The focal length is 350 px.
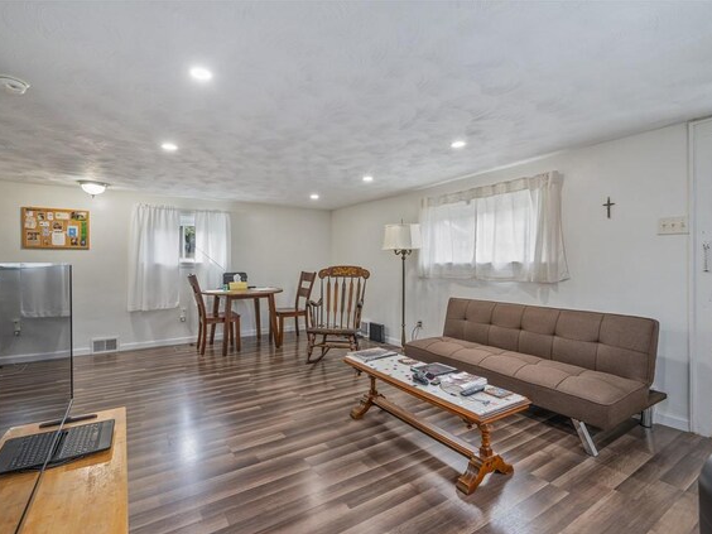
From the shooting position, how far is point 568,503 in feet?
5.90

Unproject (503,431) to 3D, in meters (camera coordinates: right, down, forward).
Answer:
(1.04, 1.18, 2.56)

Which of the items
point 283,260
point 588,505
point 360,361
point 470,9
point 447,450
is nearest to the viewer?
point 470,9

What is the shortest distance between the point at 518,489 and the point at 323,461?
1.07m

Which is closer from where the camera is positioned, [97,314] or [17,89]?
[17,89]

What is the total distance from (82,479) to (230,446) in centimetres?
132

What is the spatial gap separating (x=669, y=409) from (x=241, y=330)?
16.4 feet

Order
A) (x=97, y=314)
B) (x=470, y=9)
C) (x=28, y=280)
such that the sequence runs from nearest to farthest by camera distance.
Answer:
(x=28, y=280)
(x=470, y=9)
(x=97, y=314)

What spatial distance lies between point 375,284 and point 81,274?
4.00m

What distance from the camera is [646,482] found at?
1979 millimetres

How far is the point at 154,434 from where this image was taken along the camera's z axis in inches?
91.7

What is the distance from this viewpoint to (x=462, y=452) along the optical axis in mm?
2010

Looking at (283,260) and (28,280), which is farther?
(283,260)

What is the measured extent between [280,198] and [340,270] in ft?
5.38

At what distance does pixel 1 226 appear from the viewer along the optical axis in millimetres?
3856

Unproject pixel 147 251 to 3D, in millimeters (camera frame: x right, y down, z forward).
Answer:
(-2879, -207, 4632)

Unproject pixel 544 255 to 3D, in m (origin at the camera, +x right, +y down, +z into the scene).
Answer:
(1.71, -0.10, 3.28)

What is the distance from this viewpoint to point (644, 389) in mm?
2419

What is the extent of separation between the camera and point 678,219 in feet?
8.63

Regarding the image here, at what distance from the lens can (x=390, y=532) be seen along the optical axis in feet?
5.12

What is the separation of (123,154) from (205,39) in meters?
2.07

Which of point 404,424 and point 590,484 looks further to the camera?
point 404,424

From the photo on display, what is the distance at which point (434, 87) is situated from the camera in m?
1.98
